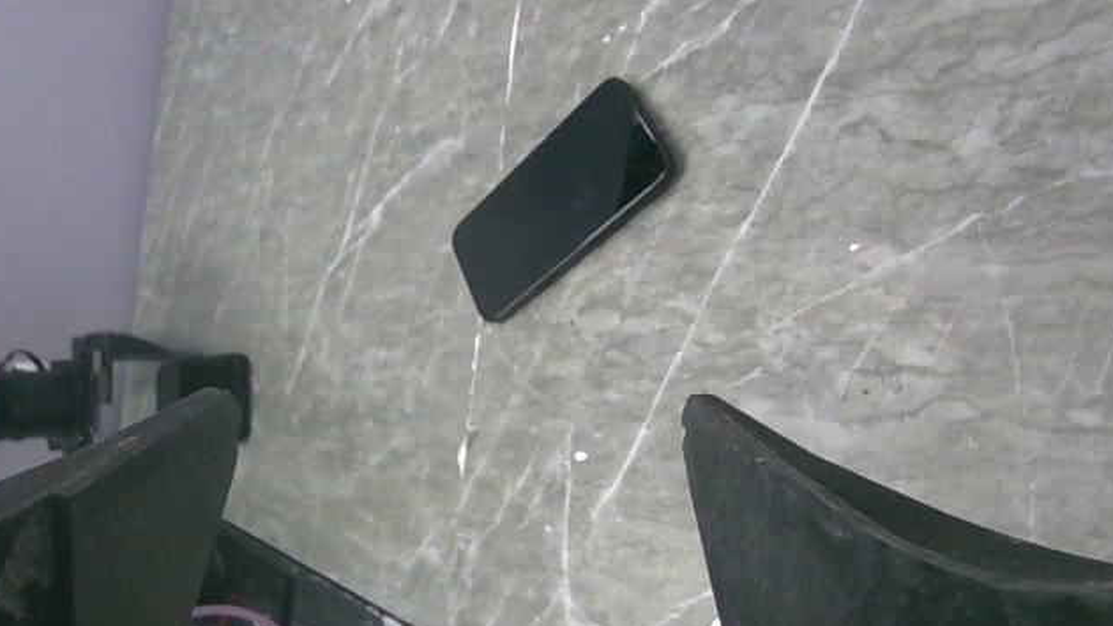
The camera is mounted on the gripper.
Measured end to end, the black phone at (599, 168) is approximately 14.6 centimeters.
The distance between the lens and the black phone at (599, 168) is 40.5 centimeters.
